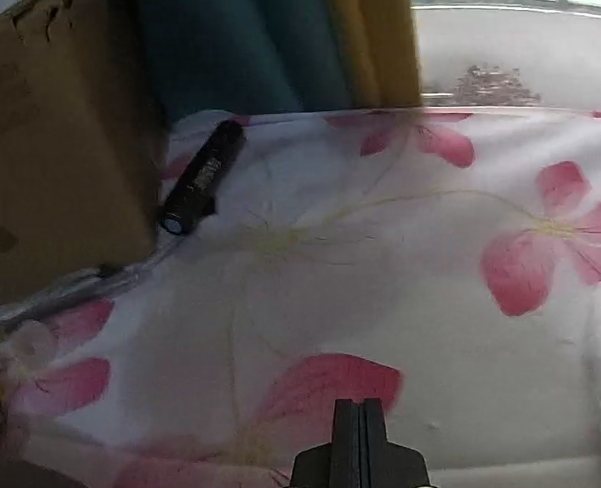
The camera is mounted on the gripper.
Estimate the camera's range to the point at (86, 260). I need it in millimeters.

The distance from the camera to the point at (86, 260) is 190 millimeters.

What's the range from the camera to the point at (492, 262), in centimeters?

The z-distance from the camera to the point at (492, 262) is 16.5 centimeters.

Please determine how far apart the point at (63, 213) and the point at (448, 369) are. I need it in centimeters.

The segment joining the point at (63, 213) and the point at (448, 369) has a length of 16.6 centimeters.

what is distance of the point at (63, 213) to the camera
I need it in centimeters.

The point at (63, 213) is at a depth of 17.3 centimeters.

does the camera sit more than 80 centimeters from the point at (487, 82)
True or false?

True.

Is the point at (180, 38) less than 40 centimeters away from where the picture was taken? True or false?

True.

